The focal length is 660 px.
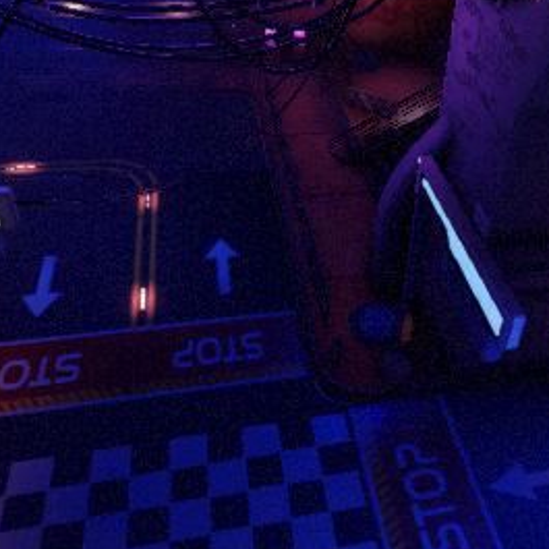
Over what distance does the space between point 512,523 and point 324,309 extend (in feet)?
26.6

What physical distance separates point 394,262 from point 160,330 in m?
7.46

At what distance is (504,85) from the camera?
14379mm

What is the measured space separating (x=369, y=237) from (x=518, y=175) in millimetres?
9424

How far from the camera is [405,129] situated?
27.2 metres

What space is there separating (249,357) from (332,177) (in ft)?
33.0

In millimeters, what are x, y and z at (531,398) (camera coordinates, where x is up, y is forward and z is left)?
(-3548, 18545, -7487)

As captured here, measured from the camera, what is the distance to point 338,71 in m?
33.5

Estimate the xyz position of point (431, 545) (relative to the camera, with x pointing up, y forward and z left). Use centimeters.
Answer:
(-622, 1557, -376)

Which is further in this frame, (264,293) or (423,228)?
(264,293)

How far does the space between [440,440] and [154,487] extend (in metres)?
7.27

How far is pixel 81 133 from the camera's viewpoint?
30344 millimetres

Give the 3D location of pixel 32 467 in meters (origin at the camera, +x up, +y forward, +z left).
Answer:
(-4.55, 17.75, 5.65)

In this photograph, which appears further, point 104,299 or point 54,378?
point 104,299

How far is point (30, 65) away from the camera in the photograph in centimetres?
3533

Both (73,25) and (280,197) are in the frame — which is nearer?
(280,197)

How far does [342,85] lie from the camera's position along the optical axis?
32787mm

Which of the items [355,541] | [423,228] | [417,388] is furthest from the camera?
[423,228]

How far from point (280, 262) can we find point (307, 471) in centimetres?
825

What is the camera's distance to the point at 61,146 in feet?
96.9

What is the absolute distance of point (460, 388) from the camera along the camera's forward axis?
18933 millimetres

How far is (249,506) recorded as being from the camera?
1660 cm

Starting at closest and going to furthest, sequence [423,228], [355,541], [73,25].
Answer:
[355,541] → [423,228] → [73,25]
